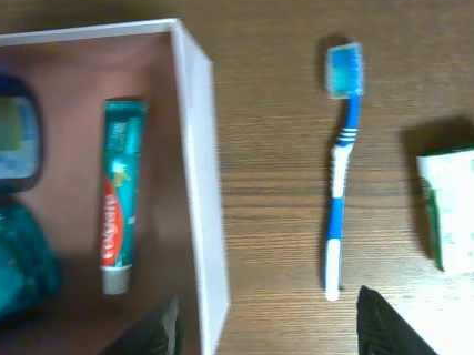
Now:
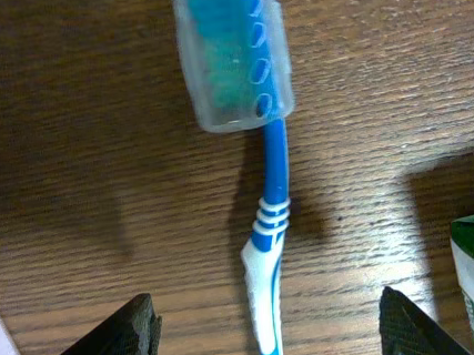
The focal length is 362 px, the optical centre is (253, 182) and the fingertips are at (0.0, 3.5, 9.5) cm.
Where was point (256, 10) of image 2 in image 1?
[355, 59]
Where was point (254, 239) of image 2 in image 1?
[338, 142]
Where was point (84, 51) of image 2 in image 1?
[286, 68]
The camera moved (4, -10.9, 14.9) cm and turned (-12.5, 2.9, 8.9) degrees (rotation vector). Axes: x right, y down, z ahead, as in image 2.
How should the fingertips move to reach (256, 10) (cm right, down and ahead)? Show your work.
Match in image 1: (355, 59)
Lens distortion: small
Without the rotation = (355, 59) rotated by (12.5, -2.9, -8.9) degrees = (317, -50)
Disparity in x = 317 − 256 = 61 px
Pixels from centre = 317 − 253 = 64 px
Depth = (focal length × move right − pixels from centre × move ahead) ÷ disparity = (362 × 4 − 64 × 14.9) ÷ 61 = (1448 − 953.6) ÷ 61 = 494.4 ÷ 61 = 8.1 cm
Right of the camera = (x − centre x) × depth ÷ focal length = (256 − 253) × 8.1 ÷ 362 = 0.1 cm
Down from the camera = (y − centre y) × depth ÷ focal length = (10 − 182) × 8.1 ÷ 362 = -3.8 cm
Offset = (right, down, depth) − fingertips = (0.1, -3.8, 8.1) − (0.0, 3.5, 9.5) = (0.1, -7.3, -1.4) cm
Between the fingers? no
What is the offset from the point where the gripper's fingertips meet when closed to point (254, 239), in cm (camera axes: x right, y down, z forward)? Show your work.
Match in image 1: (338, 142)
Lens distortion: small
Without the rotation = (338, 142) rotated by (12.5, -2.9, -8.9) degrees = (309, 48)
Disparity in y = 48 − 239 = -191 px
Pixels from centre = 48 − 182 = -134 px
Depth = (focal length × move down − pixels from centre × move ahead) ÷ disparity = (362 × (-10.9) − (-134) × 14.9) ÷ (-191) = (-3945.8 − (-1996.6)) ÷ (-191) = -1949.2 ÷ (-191) = 10.2 cm
Right of the camera = (x − centre x) × depth ÷ focal length = (254 − 253) × 10.2 ÷ 362 = 0.0 cm
Down from the camera = (y − centre y) × depth ÷ focal length = (239 − 182) × 10.2 ÷ 362 = 1.6 cm
Offset = (right, down, depth) − fingertips = (0.0, 1.6, 10.2) − (0.0, 3.5, 9.5) = (0.0, -1.9, 0.7) cm
Between the fingers? maybe
